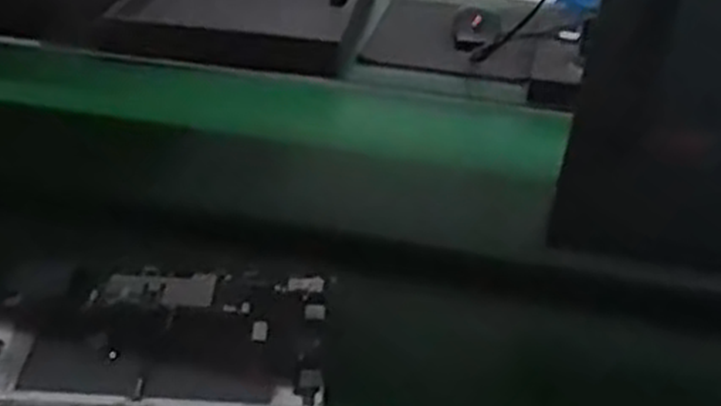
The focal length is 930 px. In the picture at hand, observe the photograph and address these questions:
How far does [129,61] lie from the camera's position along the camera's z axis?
1091 millimetres

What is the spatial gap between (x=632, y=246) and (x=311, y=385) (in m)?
0.30

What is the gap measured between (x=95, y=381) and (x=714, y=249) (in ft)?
1.59

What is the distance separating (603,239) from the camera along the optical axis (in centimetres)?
76.2

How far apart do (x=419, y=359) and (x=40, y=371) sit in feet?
1.14

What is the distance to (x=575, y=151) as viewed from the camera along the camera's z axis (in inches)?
28.49

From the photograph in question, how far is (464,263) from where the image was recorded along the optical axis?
78.8 centimetres

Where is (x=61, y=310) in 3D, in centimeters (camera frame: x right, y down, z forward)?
(-22.5, 8.0, 67.7)

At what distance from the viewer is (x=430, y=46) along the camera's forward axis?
1.16 metres

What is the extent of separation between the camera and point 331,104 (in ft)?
3.58

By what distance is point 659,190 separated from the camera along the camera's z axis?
73.2 cm

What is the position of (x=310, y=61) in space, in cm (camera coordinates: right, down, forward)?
(-5.9, -15.6, 106.3)

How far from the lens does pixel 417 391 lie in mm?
844

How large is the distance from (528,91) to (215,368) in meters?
0.57

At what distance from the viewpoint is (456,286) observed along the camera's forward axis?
0.80m

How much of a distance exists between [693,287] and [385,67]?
18.73 inches

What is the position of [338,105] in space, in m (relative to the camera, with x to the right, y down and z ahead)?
(-0.028, -0.111, 1.095)
